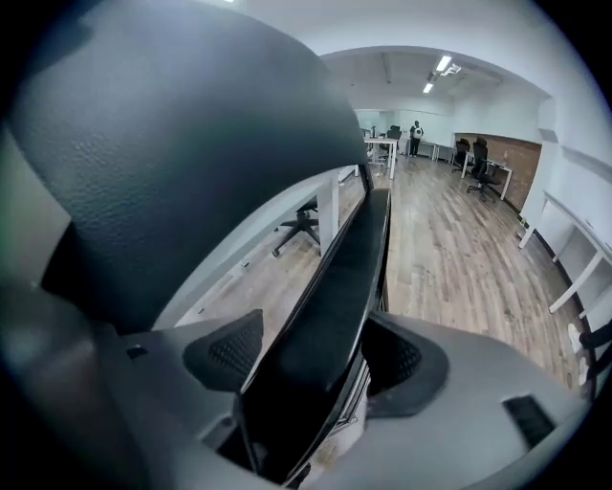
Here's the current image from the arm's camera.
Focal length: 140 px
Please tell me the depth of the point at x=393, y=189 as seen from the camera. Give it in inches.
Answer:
Roughly 81.9 in.
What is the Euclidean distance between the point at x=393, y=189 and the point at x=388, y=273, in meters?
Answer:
Roughly 1.769 m.
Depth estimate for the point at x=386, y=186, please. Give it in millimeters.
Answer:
Roughly 2232 mm.
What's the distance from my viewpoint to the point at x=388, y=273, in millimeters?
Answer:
Roughly 931 mm.
